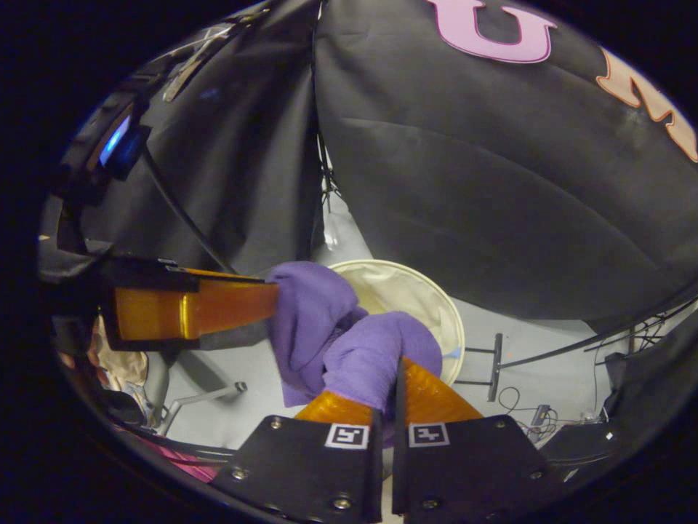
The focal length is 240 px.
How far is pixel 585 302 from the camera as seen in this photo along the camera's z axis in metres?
0.44

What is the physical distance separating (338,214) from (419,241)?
49.1 centimetres

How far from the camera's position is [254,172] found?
589 mm

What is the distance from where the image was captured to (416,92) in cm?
38.3

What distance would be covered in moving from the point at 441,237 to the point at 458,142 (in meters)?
0.33

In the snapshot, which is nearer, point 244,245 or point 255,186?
point 255,186

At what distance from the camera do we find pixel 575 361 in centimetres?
61.7

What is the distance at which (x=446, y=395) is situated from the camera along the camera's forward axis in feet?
0.28

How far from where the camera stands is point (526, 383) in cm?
66.4

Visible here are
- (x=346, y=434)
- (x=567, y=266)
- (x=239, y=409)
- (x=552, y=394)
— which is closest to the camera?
(x=346, y=434)

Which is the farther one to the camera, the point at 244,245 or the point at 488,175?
the point at 244,245

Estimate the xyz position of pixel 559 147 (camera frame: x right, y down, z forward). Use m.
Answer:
(0.407, -0.277, 0.264)

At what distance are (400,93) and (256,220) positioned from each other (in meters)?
0.57

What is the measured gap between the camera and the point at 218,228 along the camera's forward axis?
0.61 meters

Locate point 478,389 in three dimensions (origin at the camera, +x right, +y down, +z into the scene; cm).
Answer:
(51.7, 61.5, 72.0)

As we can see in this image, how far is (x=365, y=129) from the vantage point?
20.86 inches

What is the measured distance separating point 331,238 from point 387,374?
1007 millimetres

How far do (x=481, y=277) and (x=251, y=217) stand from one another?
0.77 meters

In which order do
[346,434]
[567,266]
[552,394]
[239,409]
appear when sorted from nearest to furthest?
[346,434]
[567,266]
[552,394]
[239,409]

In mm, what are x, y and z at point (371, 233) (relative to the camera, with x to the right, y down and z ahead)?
(82, -119, 834)

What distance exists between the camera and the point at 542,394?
0.60 meters

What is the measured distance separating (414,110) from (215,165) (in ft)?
1.71

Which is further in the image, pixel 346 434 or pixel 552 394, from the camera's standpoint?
pixel 552 394
